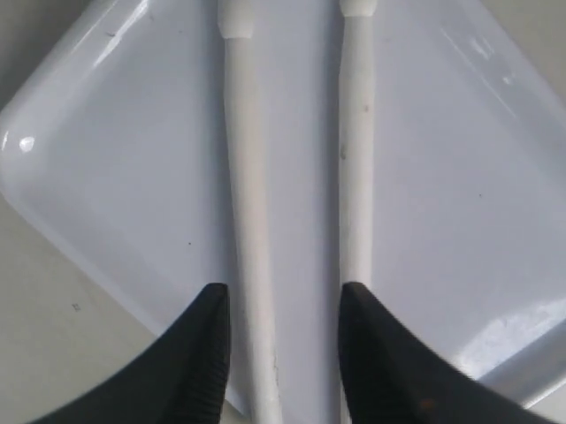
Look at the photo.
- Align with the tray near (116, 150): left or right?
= left
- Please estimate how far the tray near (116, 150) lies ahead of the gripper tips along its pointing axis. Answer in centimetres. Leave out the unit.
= 8.9
